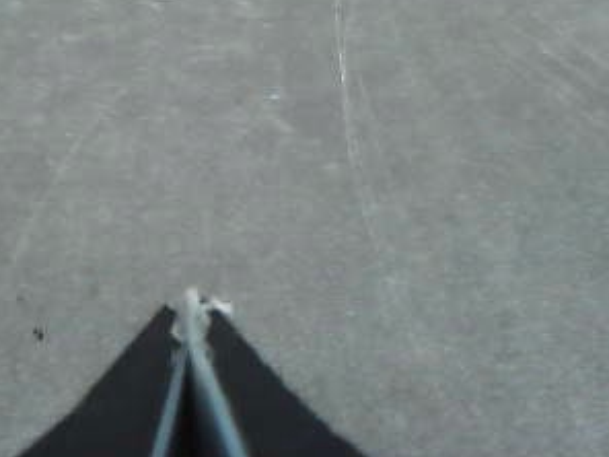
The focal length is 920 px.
<question>i need the depth for the spot at (607, 223)</question>
<answer>363 mm</answer>
<question>Please give distance of the spot at (572, 423) from the spot at (607, 223).</question>
<answer>103 mm</answer>
<question>What's the front-to-back distance from the spot at (173, 443) to the spot at (572, 423), relative to the camera?</question>
<answer>180 mm</answer>
<question>Determine the distance from the spot at (173, 443) to the spot at (147, 334).</question>
<answer>17 mm</answer>
<question>The spot at (153, 11) — depth?</question>
<answer>466 mm</answer>
<question>What depth does the camera see the spot at (50, 163) at?</question>
<answer>355 mm</answer>
<question>What distance is there between the spot at (153, 11) and the spot at (418, 363)?</question>
<answer>255 mm</answer>
